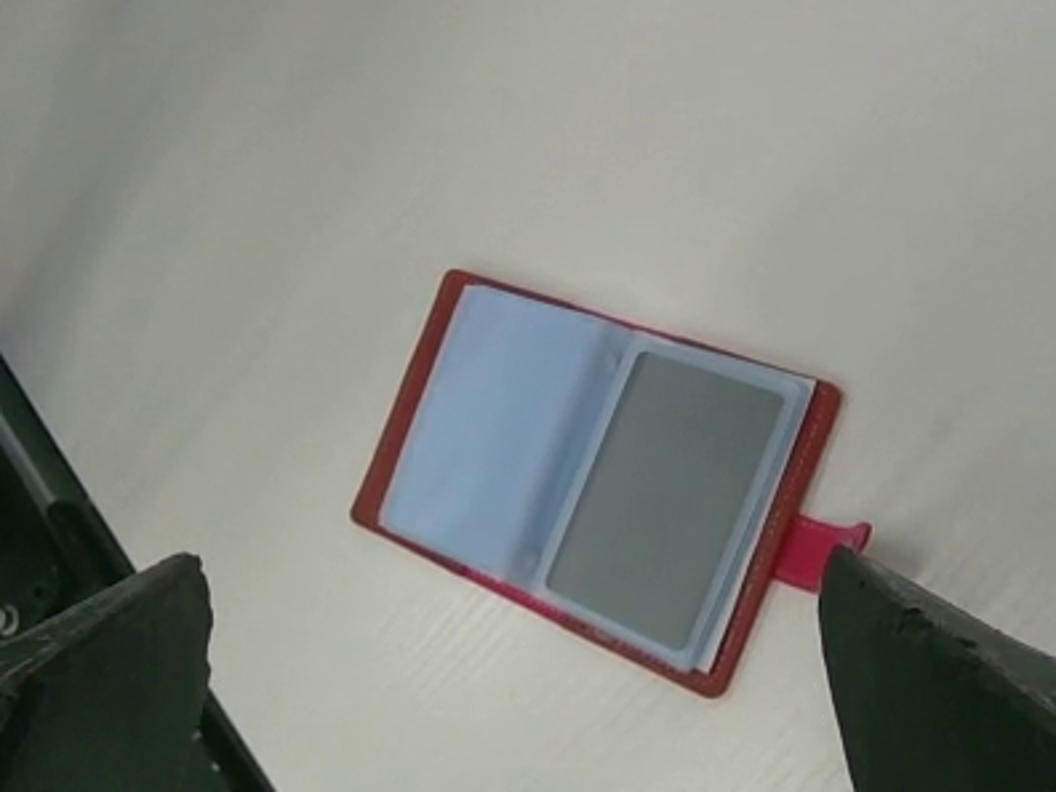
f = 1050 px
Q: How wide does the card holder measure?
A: 0.101 metres
